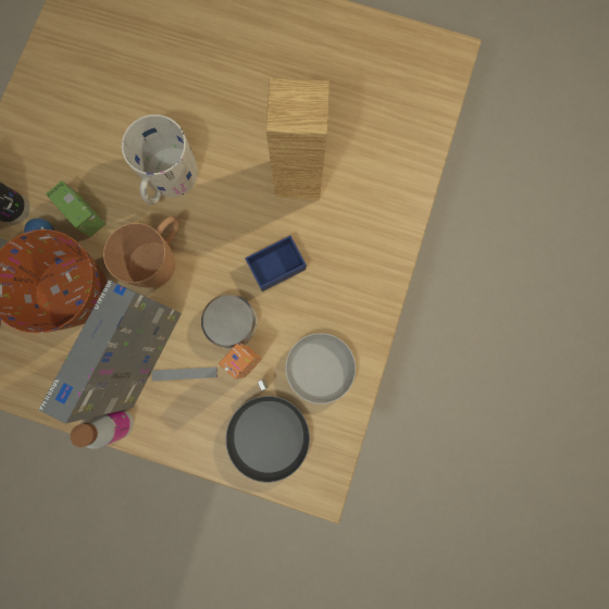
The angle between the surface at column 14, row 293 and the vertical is 11 deg.
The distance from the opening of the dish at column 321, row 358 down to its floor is 2.3 cm.
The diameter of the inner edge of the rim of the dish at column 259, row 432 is 12.5 cm.
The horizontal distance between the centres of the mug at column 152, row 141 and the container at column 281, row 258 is 24.1 cm.
